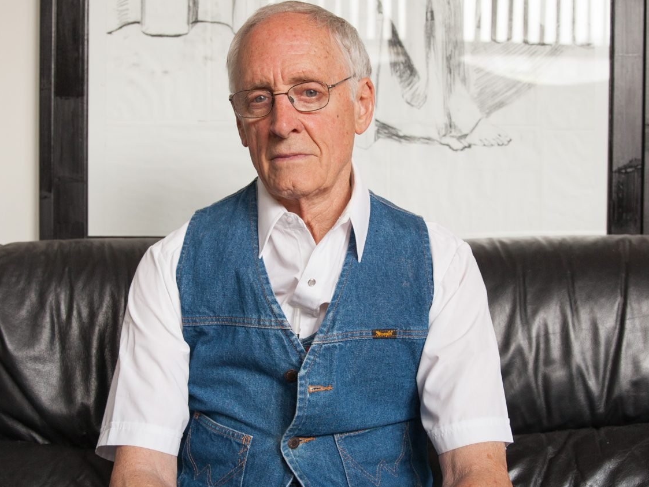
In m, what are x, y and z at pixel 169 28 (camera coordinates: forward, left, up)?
(2.47, 0.40, 0.55)

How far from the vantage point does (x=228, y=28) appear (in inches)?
96.9

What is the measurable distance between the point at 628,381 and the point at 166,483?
3.53 ft

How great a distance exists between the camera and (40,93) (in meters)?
2.50

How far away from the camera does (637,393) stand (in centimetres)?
207

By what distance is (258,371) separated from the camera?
1.57 meters

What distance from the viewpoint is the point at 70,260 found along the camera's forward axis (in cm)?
214

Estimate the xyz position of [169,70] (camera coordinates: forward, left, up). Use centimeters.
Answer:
(248, 40, 45)

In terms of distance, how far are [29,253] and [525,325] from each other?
112cm

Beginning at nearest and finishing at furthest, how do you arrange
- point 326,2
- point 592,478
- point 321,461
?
point 321,461, point 592,478, point 326,2

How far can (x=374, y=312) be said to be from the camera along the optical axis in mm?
1564

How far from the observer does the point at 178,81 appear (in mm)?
2483

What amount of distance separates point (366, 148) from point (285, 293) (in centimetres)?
95

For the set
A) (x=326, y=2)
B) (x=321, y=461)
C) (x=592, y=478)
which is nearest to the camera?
(x=321, y=461)

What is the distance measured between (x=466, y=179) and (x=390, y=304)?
1.01 m

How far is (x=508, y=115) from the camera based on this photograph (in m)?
2.50

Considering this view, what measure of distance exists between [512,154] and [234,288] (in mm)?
1164

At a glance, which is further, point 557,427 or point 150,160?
point 150,160

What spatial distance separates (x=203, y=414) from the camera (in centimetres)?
161

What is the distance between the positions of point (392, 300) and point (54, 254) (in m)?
0.93

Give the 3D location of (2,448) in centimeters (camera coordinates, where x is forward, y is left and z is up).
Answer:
(203, 68, -44)

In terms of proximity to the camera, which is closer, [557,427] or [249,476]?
[249,476]

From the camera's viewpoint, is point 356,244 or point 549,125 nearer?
point 356,244
